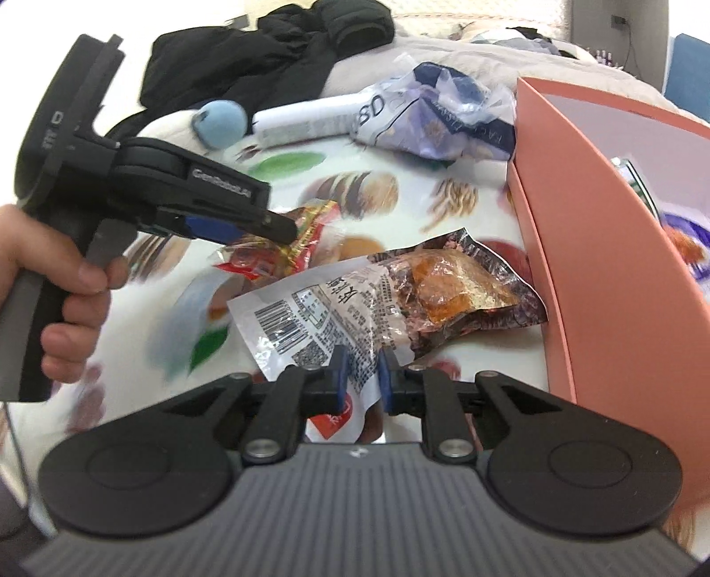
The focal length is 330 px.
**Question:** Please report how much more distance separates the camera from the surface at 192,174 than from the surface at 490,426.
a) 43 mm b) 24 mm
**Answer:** a)

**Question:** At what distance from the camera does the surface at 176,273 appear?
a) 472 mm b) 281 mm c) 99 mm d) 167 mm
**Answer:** b)

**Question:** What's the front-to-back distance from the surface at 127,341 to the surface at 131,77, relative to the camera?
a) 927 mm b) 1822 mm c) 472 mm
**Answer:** a)

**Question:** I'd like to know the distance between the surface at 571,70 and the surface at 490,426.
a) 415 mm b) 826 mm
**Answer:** b)

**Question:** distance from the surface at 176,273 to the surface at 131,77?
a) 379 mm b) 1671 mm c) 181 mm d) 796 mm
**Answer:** b)

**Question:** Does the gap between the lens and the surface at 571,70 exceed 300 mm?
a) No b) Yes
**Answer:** b)

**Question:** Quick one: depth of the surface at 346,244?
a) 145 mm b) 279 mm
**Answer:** b)

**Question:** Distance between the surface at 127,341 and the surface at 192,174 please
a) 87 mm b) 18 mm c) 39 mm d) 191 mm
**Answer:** d)

